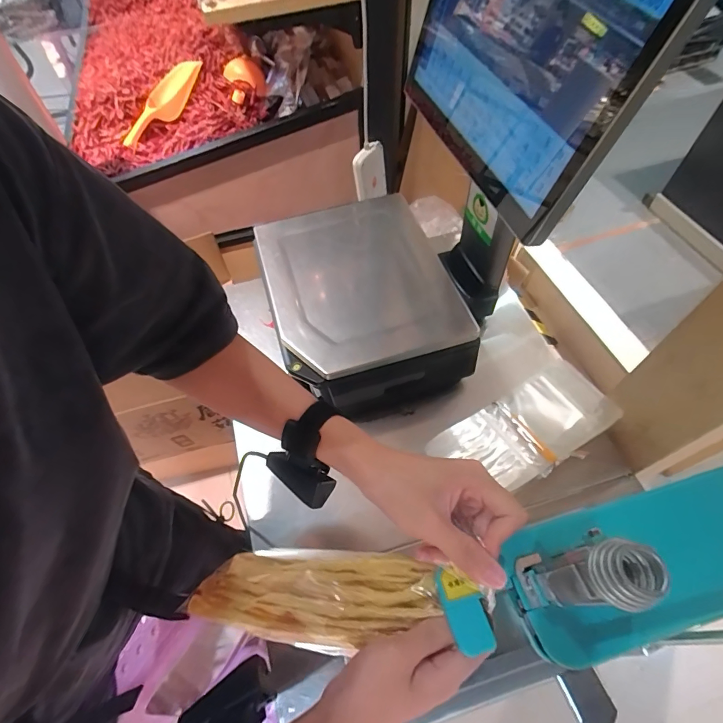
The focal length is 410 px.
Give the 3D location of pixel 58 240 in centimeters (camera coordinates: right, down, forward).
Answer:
(-17.9, -7.1, 23.9)

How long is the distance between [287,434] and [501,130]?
0.453 metres

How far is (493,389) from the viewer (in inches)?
32.15

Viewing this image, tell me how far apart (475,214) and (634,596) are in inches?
24.68

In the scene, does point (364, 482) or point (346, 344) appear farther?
point (346, 344)

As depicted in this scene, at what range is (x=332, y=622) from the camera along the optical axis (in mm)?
380

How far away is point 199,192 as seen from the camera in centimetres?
107.6

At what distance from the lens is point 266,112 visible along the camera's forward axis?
1036 millimetres

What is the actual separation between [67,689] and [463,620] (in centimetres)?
42.4

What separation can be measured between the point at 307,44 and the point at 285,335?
838mm

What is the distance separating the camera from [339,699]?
0.990ft

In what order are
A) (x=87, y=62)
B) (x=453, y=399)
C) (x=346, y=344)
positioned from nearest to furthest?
(x=346, y=344) < (x=453, y=399) < (x=87, y=62)

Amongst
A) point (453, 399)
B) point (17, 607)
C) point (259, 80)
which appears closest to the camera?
point (17, 607)

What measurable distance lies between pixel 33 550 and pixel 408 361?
0.488 meters

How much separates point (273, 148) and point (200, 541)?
0.904 metres

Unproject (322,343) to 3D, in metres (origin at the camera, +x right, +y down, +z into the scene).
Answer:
(-0.060, -0.027, 0.634)

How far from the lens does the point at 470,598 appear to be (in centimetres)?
32.0

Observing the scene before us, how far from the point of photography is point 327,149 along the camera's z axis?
101.3 centimetres

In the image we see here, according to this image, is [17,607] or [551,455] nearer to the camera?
[17,607]

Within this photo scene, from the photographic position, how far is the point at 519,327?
855mm

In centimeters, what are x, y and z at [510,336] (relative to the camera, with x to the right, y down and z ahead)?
(30.4, -4.9, 85.4)

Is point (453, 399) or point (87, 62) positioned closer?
point (453, 399)

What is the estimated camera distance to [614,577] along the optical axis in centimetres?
18.7
